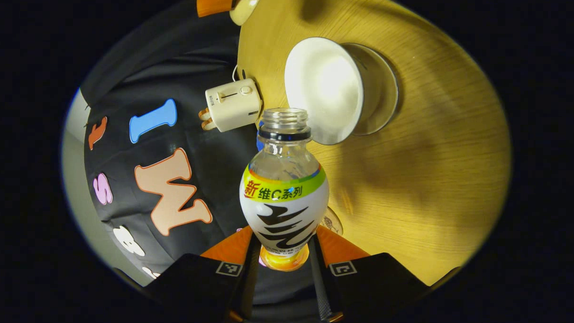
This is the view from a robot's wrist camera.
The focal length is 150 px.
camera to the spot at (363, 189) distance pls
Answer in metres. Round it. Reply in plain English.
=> The spot at (363, 189) sits 0.18 metres from the camera.
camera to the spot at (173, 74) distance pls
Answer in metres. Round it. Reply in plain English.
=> The spot at (173, 74) sits 0.47 metres from the camera.
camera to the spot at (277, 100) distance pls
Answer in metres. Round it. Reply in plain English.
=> The spot at (277, 100) sits 0.32 metres from the camera.
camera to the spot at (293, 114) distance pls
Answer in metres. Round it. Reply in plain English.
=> The spot at (293, 114) sits 0.08 metres from the camera.
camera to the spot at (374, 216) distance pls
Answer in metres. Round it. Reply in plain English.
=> The spot at (374, 216) sits 0.18 metres from the camera.
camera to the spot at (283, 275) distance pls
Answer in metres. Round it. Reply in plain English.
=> The spot at (283, 275) sits 0.58 metres from the camera.
